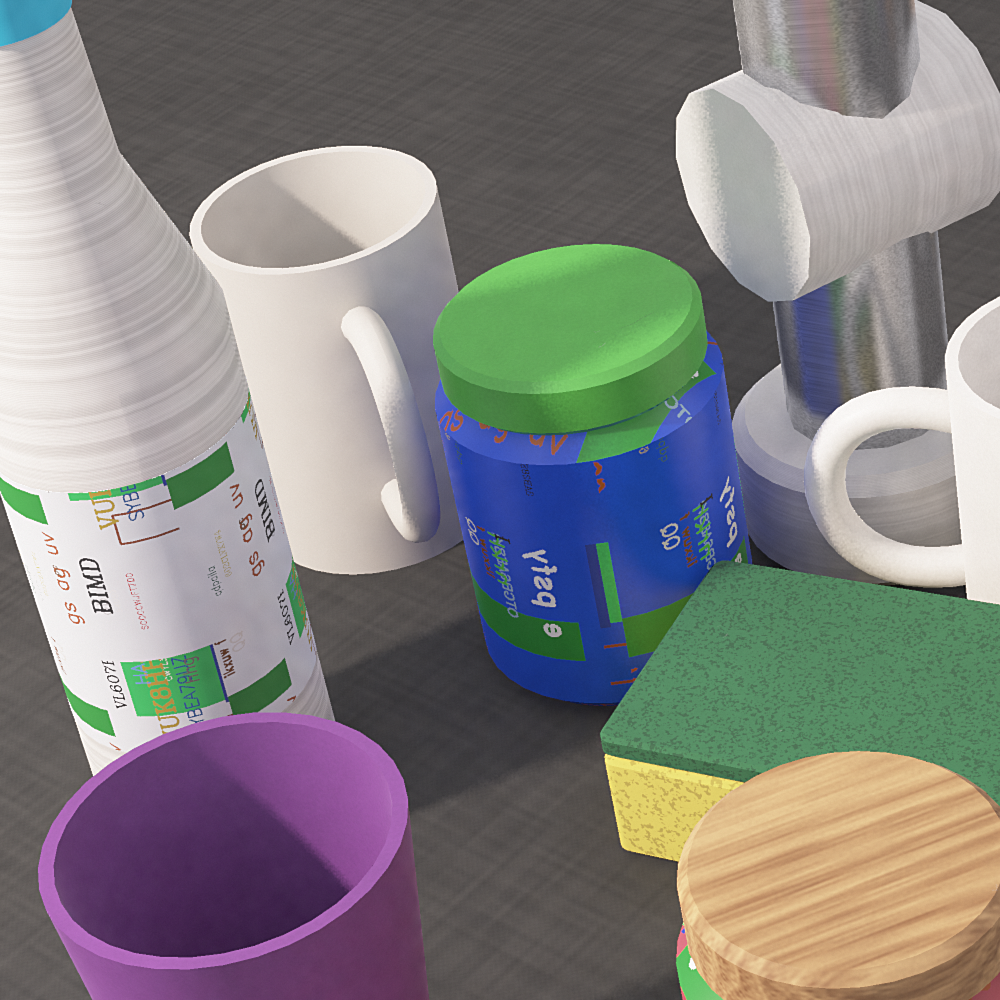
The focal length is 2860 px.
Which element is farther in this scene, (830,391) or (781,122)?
(830,391)

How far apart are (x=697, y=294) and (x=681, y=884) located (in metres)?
0.23

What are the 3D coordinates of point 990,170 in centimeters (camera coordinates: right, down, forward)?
(11.8, -7.9, 68.9)

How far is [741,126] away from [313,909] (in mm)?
214

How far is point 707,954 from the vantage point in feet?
1.54

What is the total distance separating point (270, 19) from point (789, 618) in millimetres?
484

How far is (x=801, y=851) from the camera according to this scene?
0.48m

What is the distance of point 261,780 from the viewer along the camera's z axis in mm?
571

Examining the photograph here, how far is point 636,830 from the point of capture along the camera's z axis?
2.161 ft

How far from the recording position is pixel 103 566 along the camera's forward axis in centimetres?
63.0

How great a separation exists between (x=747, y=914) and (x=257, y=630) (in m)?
0.21

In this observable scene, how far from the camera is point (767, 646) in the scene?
0.66 m

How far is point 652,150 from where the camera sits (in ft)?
3.09

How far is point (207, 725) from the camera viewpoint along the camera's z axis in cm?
56.6

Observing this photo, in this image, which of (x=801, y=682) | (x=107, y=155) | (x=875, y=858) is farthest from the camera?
(x=801, y=682)

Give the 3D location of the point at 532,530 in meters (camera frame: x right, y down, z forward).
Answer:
(0.008, 0.007, 0.677)

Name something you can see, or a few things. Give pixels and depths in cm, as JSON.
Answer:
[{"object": "jar", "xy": [586, 460], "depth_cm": 66.2}]

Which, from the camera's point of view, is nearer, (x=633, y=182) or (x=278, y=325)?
(x=278, y=325)
